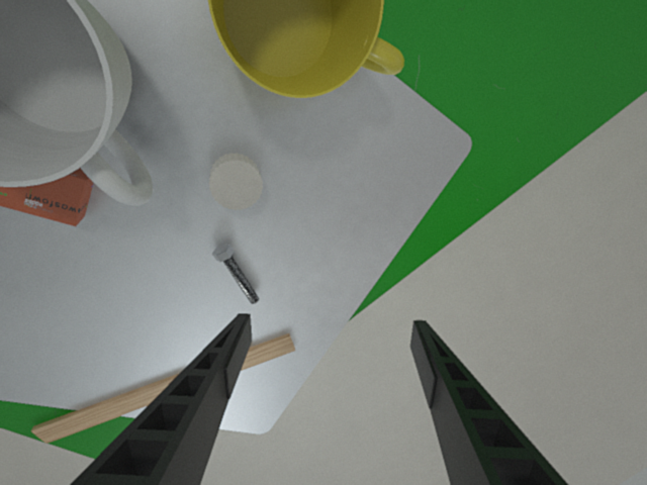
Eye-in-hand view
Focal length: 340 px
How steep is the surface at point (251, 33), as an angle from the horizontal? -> 0 degrees
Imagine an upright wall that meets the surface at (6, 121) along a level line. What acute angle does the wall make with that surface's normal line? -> 81 degrees
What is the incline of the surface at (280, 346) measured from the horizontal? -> 1 degree
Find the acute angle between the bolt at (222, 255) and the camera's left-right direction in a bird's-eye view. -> 69 degrees
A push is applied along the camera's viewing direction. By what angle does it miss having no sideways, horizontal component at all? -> 32 degrees
